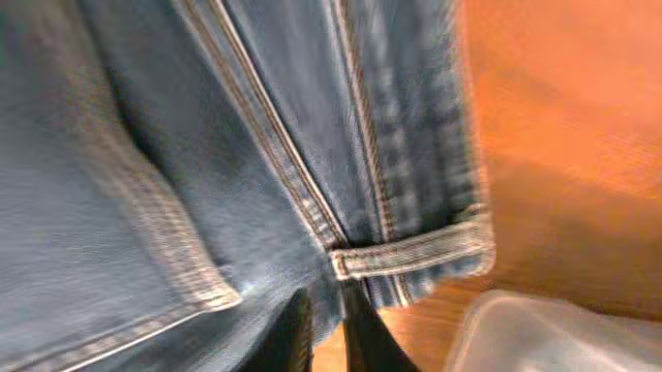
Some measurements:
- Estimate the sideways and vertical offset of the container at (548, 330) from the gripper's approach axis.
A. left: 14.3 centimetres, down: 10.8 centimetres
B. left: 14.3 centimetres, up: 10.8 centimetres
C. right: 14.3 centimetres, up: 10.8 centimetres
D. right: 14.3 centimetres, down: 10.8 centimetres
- D
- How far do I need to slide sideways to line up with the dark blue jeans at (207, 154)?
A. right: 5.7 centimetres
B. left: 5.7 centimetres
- B
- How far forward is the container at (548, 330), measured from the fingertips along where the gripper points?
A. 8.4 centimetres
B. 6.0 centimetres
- A
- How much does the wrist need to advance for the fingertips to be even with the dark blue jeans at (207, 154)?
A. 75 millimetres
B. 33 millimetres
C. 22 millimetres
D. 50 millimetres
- A
